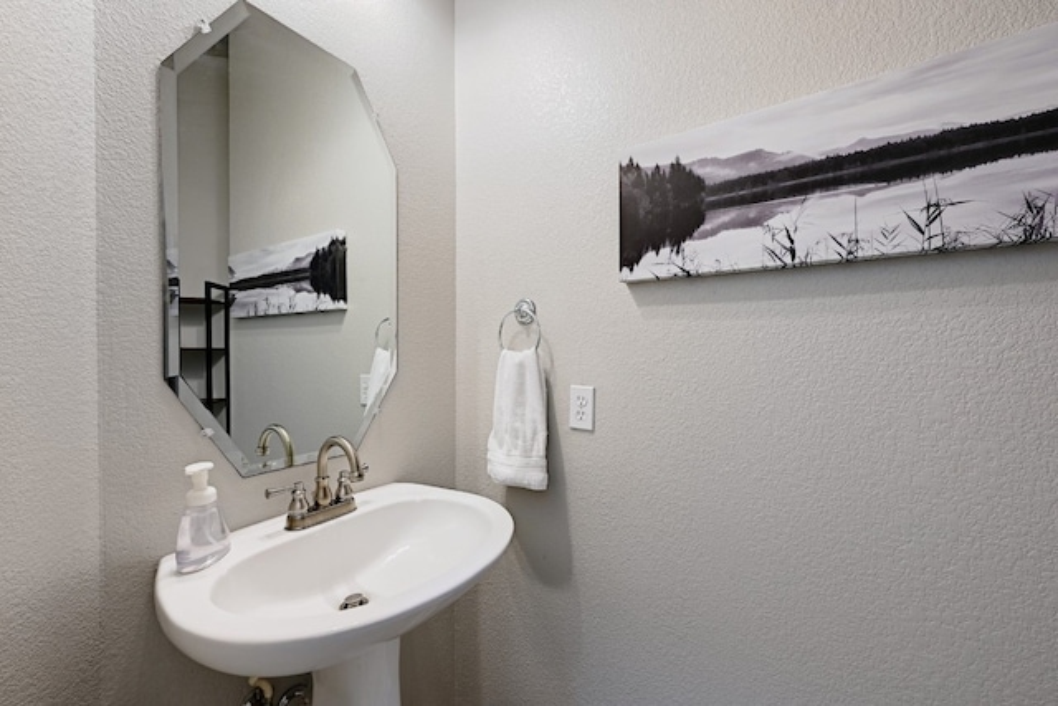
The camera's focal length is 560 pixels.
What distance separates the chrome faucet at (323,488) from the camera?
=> The chrome faucet at (323,488) has a depth from the camera of 105.9 cm.
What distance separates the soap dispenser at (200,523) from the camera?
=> The soap dispenser at (200,523) has a depth from the camera of 87.3 cm.
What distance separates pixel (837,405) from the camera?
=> Pixel (837,405) has a depth from the camera of 96.2 cm.
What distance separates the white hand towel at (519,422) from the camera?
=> The white hand towel at (519,422) has a depth from the camera of 125.6 cm.
